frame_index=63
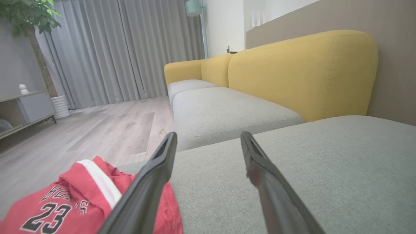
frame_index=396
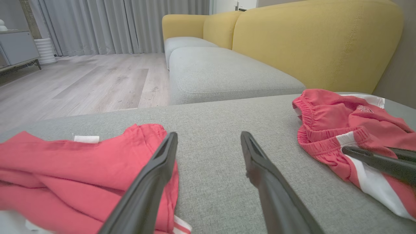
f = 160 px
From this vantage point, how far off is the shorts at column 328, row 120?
23.4 centimeters
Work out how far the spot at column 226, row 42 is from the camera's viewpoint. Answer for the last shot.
156.3 centimeters
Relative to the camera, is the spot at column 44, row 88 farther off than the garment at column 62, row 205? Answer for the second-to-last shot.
yep
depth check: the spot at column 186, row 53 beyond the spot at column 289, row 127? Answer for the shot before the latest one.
yep
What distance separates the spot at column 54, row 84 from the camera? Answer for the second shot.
151.2 centimeters
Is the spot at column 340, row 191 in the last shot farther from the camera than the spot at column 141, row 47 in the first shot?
nope
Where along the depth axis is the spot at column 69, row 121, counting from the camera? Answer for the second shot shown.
30.8 centimeters
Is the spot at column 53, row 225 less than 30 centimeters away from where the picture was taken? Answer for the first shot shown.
yep
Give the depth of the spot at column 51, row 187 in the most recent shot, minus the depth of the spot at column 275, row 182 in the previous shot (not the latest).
8.1 centimeters
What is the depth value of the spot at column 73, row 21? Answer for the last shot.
258.4 centimeters
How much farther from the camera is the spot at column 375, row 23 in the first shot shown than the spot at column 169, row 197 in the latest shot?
50.7 centimeters
